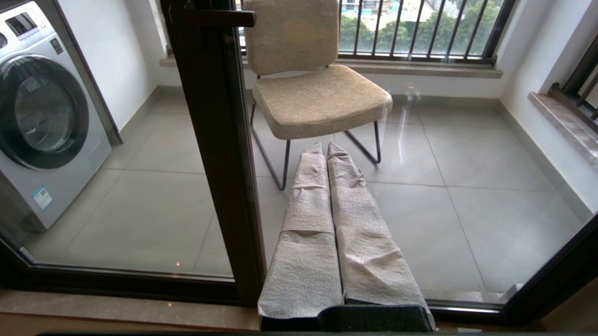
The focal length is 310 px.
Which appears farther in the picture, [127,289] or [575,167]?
[575,167]

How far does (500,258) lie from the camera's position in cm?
126.6

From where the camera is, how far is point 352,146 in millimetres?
1744

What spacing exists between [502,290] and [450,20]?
1636mm

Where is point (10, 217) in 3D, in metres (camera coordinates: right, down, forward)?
(-1.079, 0.185, 1.165)

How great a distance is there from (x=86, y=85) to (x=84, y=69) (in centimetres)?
7.8

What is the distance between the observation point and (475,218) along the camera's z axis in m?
1.407

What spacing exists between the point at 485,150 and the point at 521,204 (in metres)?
0.389

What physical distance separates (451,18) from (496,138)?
0.814 meters

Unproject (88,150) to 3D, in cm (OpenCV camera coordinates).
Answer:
(-101.0, -8.5, 150.6)

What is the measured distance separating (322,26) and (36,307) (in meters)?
1.659

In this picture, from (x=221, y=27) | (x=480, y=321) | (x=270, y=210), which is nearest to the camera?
(x=221, y=27)

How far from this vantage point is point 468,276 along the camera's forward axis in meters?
1.210

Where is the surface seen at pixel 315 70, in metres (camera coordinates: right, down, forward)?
(0.092, -0.512, 1.673)

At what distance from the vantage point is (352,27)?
2.113 m

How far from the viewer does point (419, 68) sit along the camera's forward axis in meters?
1.993

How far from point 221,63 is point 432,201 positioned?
1.299 meters

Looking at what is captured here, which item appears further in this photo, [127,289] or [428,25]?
[428,25]

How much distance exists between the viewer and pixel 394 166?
165.1cm

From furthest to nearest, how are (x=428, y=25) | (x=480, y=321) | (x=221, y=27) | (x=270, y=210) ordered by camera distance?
(x=428, y=25) → (x=270, y=210) → (x=480, y=321) → (x=221, y=27)

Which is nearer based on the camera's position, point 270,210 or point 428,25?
point 270,210

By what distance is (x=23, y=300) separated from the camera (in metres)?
1.121

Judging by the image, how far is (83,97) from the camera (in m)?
1.450
